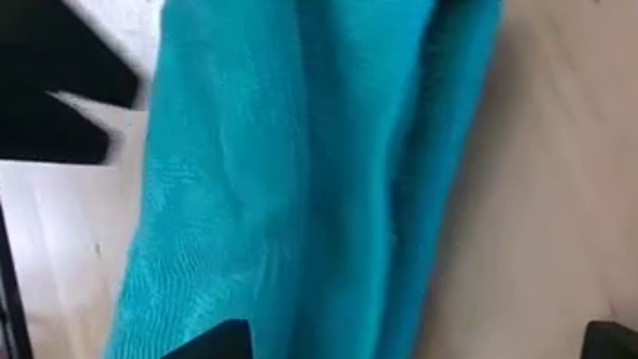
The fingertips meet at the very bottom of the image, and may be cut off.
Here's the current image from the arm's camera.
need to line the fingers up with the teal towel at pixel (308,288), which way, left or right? left
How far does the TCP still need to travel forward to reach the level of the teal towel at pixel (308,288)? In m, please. about 0.018 m
